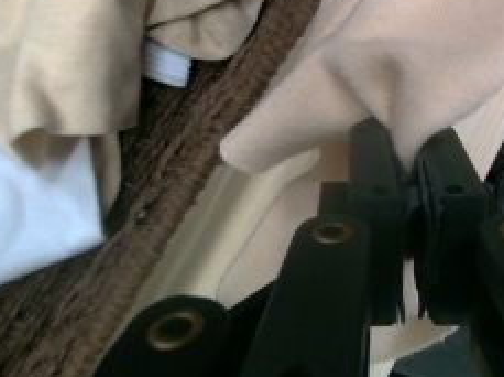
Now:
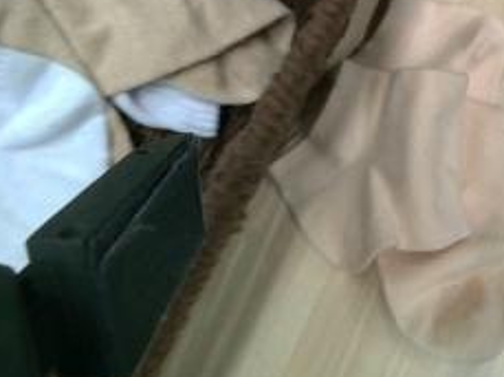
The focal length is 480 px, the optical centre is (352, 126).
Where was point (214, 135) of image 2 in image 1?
[183, 85]
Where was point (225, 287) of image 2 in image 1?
[183, 221]
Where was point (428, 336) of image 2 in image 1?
hidden
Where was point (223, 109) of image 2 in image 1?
[193, 62]
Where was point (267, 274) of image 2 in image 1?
[221, 212]
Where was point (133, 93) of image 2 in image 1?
hidden
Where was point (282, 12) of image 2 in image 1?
out of view
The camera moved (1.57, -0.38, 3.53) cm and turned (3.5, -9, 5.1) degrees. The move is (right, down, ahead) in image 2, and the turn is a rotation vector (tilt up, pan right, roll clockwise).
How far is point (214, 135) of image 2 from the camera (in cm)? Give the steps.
In image 1: (183, 85)
Lens distortion: small
Corrected for the turn = (183, 85) rotated by (-3.5, 9, -5.1) degrees = (263, 127)
Shift in x = 263 - 214 = 49 px
Pixels from centre = 263 - 352 = -89 px
Depth = (focal length * move right - pixels from centre * move ahead) / shift = (480 * 1.57 - (-89) * 3.53) / 49 = (753.6 - (-314.17)) / 49 = 1067.77 / 49 = 21.8 cm
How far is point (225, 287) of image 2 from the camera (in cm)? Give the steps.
In image 1: (183, 221)
Lens distortion: small
Corrected for the turn = (183, 221) rotated by (-3.5, 9, -5.1) degrees = (272, 259)
Shift in x = 272 - 225 = 47 px
Pixels from centre = 272 - 352 = -80 px
Depth = (focal length * move right - pixels from centre * move ahead) / shift = (480 * 1.57 - (-80) * 3.53) / 47 = (753.6 - (-282.4)) / 47 = 1036 / 47 = 22.0 cm
